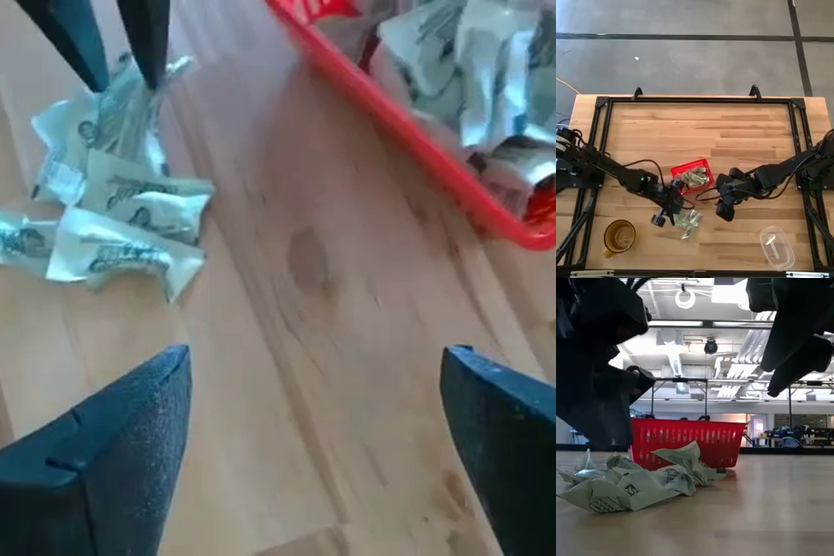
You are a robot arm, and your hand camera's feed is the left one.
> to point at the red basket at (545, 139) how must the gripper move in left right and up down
Translate 80 mm to the right and 41 mm up.
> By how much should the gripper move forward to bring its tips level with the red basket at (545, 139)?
77 mm in the pointing direction.
